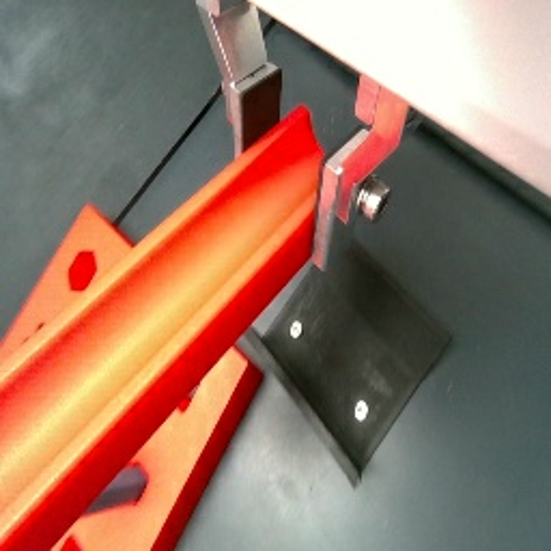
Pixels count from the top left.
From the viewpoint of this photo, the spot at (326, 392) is 29 centimetres away.
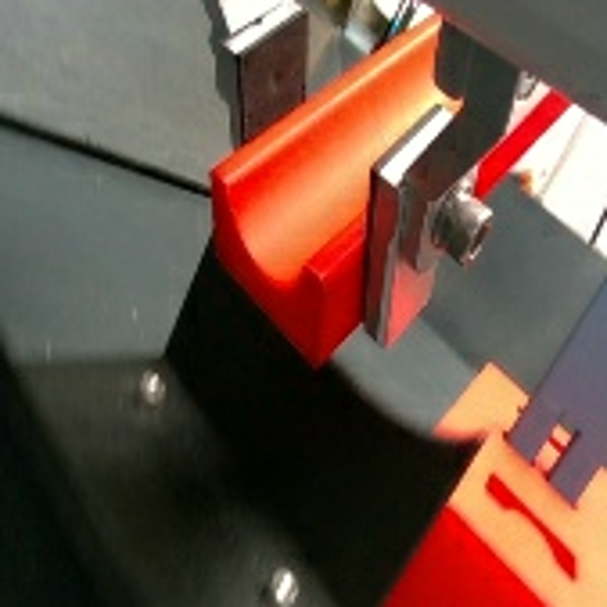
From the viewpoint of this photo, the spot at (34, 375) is 18 centimetres away.
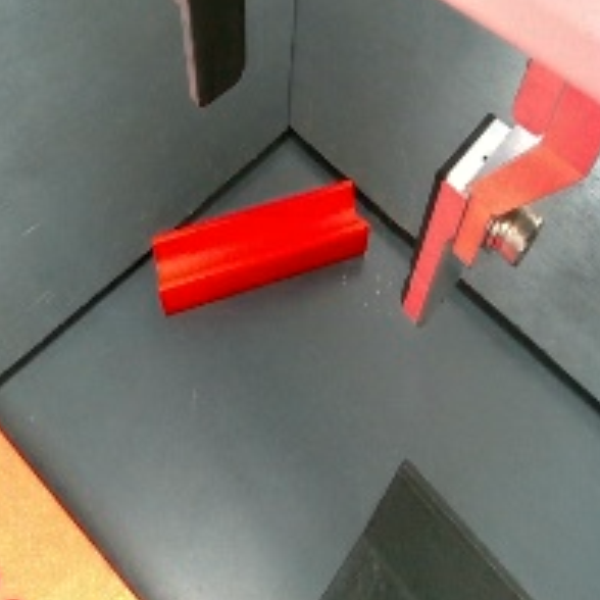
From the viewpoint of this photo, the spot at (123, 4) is 32 centimetres away.
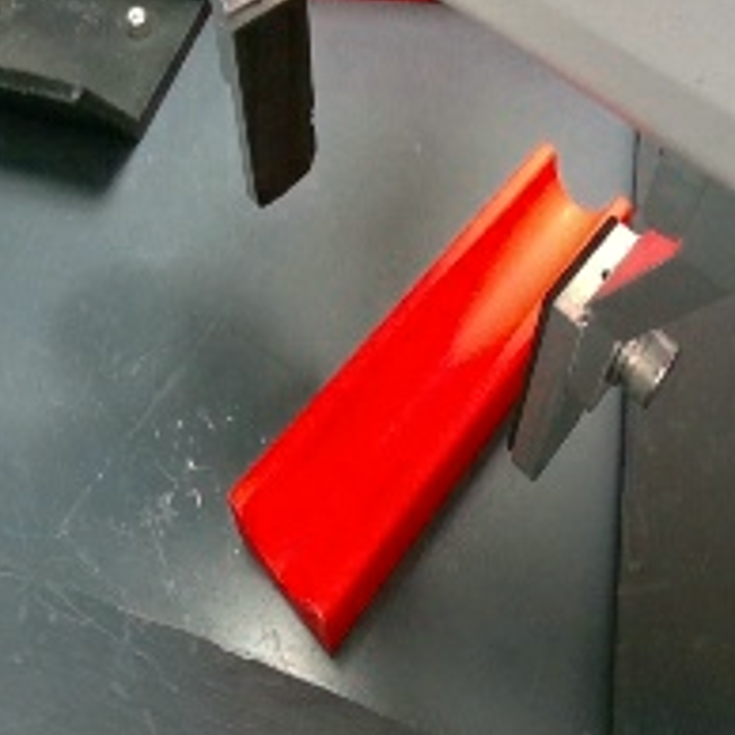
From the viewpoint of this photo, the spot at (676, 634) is 14 centimetres away.
